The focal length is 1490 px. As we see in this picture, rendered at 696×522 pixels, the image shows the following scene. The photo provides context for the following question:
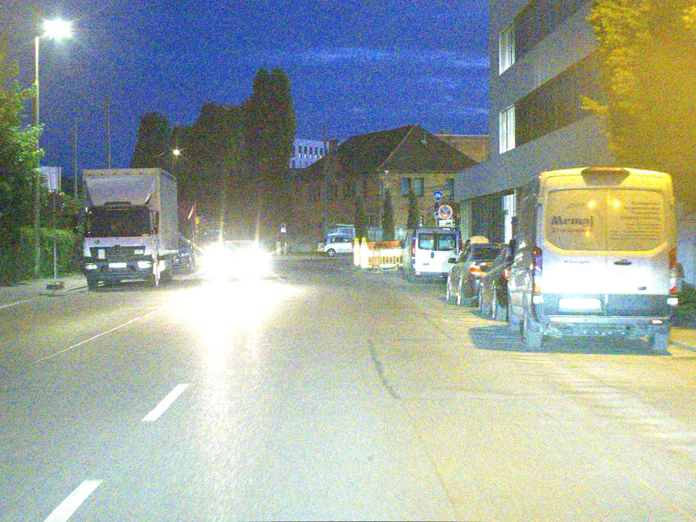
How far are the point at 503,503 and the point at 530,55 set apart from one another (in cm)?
5351

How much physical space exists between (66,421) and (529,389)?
4983 mm

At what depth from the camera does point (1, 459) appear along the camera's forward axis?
10.3 m

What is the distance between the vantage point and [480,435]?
1154cm

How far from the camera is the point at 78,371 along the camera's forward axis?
16.8 metres

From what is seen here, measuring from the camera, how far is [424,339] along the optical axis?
73.6 feet

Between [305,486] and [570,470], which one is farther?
[570,470]

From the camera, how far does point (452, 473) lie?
9.77 m

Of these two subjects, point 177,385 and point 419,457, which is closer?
point 419,457

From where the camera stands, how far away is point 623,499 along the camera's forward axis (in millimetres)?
8746

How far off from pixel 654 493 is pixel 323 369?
838 cm

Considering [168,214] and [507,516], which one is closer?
[507,516]

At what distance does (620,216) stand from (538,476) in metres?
10.9

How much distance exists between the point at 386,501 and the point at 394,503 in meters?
0.06

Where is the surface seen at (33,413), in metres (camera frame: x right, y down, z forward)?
(-2.68, 1.29, 12.74)

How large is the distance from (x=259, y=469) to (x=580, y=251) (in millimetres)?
10831

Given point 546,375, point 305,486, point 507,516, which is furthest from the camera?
point 546,375

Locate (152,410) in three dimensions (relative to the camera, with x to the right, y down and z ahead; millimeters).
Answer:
(-1689, 1285, 12910)

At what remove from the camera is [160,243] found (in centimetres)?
4781

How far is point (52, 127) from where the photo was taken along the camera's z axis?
52411 mm

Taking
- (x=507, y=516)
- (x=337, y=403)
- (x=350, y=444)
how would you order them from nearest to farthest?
(x=507, y=516) < (x=350, y=444) < (x=337, y=403)

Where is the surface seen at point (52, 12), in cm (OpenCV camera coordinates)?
(-1093, -916, 5520)

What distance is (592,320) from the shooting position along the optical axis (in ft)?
65.1
